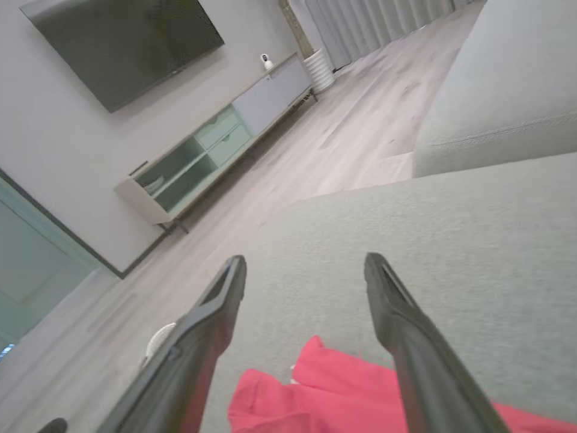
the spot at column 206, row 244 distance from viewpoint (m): 1.76
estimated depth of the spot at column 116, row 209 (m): 2.10
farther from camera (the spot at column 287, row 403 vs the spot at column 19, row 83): spot at column 19, row 83
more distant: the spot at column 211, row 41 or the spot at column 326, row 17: spot at column 326, row 17
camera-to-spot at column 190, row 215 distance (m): 2.48
